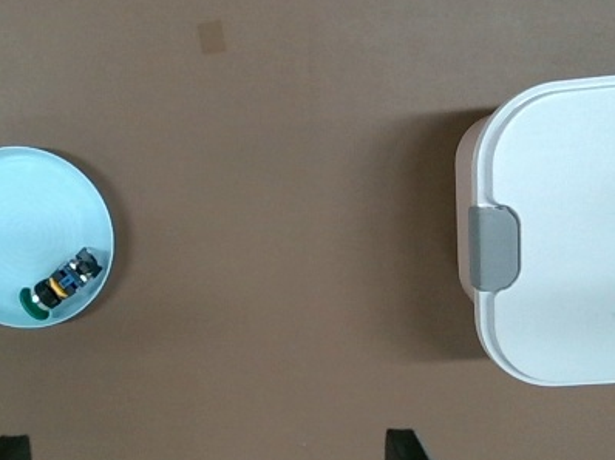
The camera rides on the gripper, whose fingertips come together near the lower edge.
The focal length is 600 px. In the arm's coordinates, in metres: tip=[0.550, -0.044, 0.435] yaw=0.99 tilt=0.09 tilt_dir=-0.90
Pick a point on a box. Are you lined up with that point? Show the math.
Box: at (586, 306)
Spot straight below the gripper: (253, 202)
Gap right in the image: about 0.254 m
Gap up in the image: about -0.061 m
Image right, in the arm's axes = (cos(yaw), sin(yaw)) = (cos(0.99), sin(0.99)) = (0.549, 0.836)
Image up, in the arm's axes = (-sin(yaw), cos(yaw)) = (-0.836, 0.549)
Move = gap right * image right + gap up * image up = 0.254 * (0.549, 0.836) + (-0.061) * (-0.836, 0.549) = (0.190, 0.179) m
New position = tip + move = (0.550, -0.044) + (0.190, 0.179) = (0.740, 0.135) m
Distance to move = sqrt(0.190^2 + 0.179^2) = 0.261 m
Lined up (within 0.02 m)? 0.261 >= 0.02, so no
